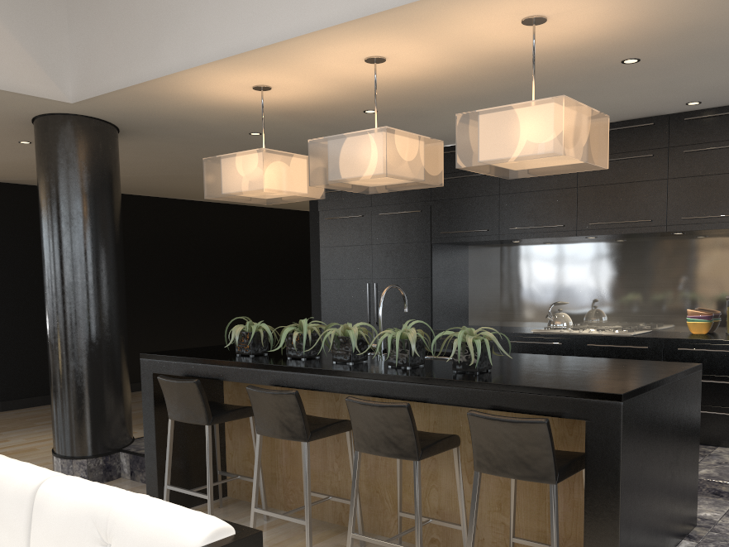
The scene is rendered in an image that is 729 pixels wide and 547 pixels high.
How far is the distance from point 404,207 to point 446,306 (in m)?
1.05

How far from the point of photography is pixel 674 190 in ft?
18.5

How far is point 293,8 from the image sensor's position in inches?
151

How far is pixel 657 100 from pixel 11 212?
731cm

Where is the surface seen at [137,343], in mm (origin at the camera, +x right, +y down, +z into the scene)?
(-3188, 989, 10227)

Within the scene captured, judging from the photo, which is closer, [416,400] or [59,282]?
[416,400]

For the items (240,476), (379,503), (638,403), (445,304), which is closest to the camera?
(638,403)

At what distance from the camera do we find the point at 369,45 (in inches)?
156

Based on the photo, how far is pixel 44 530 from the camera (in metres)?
2.56

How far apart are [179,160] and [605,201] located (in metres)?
4.13

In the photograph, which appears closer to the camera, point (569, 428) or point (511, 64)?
point (569, 428)

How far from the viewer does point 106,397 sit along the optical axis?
5522 millimetres

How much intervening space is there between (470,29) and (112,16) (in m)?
2.39

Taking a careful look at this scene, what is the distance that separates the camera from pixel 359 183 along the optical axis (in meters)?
4.30

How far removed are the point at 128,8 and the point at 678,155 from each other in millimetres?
3995

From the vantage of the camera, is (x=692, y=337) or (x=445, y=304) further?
(x=445, y=304)

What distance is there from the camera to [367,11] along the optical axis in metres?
3.54

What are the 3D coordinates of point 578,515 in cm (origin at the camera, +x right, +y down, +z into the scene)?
(105, 118, 345)

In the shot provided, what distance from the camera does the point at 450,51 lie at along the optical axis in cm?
410

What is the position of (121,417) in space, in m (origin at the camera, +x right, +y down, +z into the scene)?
(-1.92, 1.13, 5.67)

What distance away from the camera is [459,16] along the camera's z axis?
356 centimetres

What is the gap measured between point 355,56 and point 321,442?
2.27 m

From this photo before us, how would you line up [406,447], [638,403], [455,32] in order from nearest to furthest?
[638,403]
[406,447]
[455,32]
